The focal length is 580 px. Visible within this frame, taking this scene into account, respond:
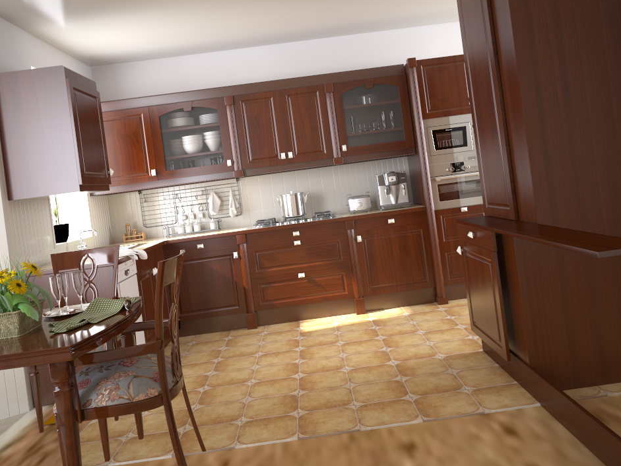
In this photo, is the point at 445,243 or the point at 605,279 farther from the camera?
the point at 445,243

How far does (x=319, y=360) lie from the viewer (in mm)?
3784

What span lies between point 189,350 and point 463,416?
2365 millimetres

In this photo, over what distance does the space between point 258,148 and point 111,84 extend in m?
1.58

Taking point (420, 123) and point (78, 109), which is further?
point (420, 123)

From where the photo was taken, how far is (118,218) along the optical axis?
212 inches

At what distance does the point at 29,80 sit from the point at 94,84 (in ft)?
1.86

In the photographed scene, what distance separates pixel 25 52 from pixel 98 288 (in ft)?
5.83

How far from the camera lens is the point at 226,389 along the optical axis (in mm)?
3475

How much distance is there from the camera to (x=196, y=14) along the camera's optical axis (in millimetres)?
4123

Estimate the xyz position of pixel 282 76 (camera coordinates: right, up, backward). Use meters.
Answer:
(-0.26, 1.45, -5.31)

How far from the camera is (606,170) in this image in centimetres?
273

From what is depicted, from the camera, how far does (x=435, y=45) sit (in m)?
5.30

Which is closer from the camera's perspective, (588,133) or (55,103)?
(588,133)

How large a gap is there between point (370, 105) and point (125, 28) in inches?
80.4

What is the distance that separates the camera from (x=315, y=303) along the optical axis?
194 inches

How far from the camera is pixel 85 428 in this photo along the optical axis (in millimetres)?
3167

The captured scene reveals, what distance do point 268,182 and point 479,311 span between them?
8.67ft

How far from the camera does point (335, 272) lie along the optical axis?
4.88 meters

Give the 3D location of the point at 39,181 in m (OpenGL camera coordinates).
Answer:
(-1.65, 0.31, -3.56)

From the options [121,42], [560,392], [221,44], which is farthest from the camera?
[221,44]

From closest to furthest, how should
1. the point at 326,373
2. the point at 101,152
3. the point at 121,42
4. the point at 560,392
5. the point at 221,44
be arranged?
the point at 560,392 → the point at 326,373 → the point at 101,152 → the point at 121,42 → the point at 221,44

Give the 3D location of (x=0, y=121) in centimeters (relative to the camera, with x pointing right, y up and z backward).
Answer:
(-189, 68, -353)
